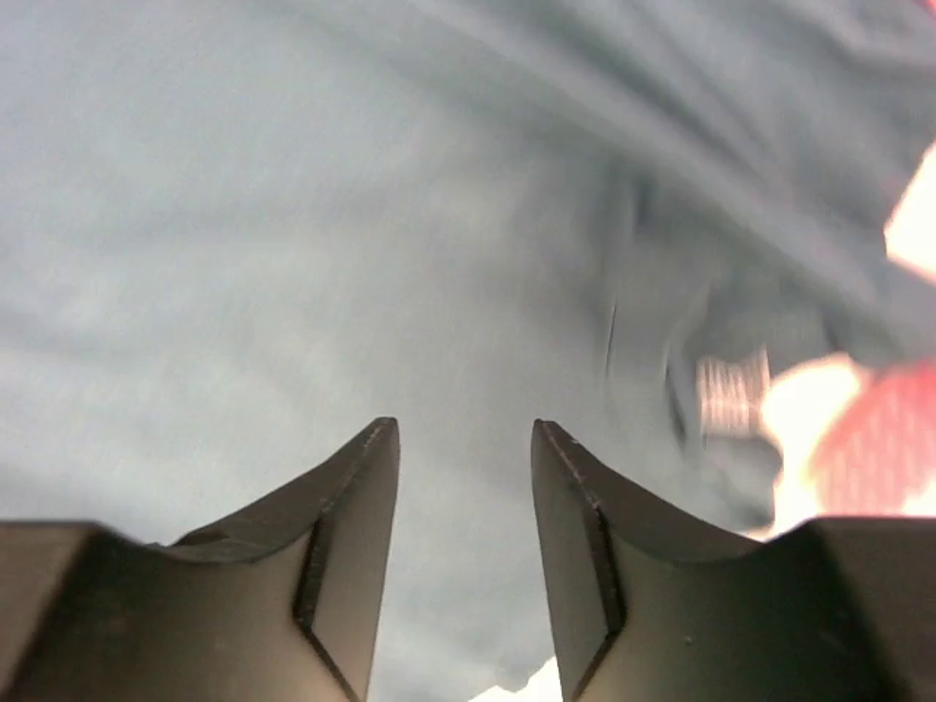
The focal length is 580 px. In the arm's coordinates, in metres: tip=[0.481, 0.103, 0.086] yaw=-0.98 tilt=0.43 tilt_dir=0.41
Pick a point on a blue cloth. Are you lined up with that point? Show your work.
Blue cloth: at (293, 220)
Where the gripper would land: (447, 306)
Error right in the picture ~ -0.058 m
Error up in the picture ~ 0.035 m
Picture right, in the arm's axes = (cos(yaw), sin(yaw)) = (cos(-0.98), sin(-0.98)) = (0.557, -0.830)
Picture up, in the arm's axes = (-sin(yaw), cos(yaw)) = (0.830, 0.557)
Move = error right * picture right + error up * picture up = -0.058 * (0.557, -0.830) + 0.035 * (0.830, 0.557) = (-0.003, 0.068) m
Goal = tip + move = (0.481, 0.103) + (-0.003, 0.068) = (0.478, 0.171) m
Length of the move = sqrt((-0.003)**2 + 0.068**2) = 0.068 m
Lined up (within 0.02 m)? 0.068 >= 0.02, so no
